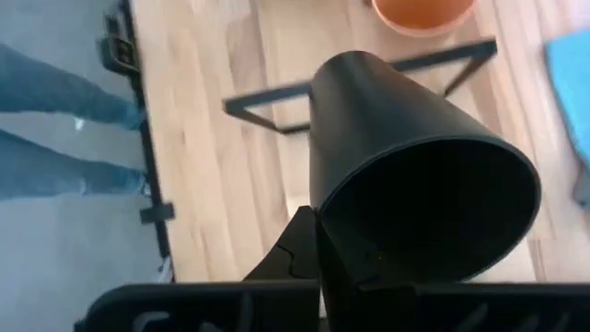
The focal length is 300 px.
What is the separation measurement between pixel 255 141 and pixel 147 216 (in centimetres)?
20.8

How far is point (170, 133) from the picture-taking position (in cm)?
46.1

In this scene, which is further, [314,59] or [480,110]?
[314,59]

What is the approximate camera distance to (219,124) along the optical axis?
44.2cm

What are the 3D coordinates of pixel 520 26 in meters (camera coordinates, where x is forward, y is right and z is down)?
(0.355, 0.267, -0.165)

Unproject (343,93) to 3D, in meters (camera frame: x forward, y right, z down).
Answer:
(0.139, 0.022, -0.034)

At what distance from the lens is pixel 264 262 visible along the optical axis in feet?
0.215

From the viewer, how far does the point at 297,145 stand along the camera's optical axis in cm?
41.5

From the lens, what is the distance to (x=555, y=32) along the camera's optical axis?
13.66 inches

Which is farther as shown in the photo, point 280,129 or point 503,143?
point 280,129

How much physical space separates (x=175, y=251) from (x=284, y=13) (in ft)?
1.271

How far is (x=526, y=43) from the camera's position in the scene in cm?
35.3

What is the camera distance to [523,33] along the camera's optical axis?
0.354m

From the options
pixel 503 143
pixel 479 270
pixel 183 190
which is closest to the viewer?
pixel 503 143

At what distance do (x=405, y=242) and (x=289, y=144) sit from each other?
0.288 meters

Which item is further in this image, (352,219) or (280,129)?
(280,129)

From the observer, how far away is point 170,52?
1.518 feet

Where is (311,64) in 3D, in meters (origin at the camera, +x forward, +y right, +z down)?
(0.411, 0.022, -0.139)

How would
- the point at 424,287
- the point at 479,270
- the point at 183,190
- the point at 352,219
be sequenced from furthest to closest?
the point at 183,190 > the point at 352,219 > the point at 479,270 > the point at 424,287

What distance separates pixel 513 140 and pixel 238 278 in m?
0.400

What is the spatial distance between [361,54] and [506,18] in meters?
0.296

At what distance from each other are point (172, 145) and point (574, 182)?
52.4 centimetres

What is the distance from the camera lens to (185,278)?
1.485 feet
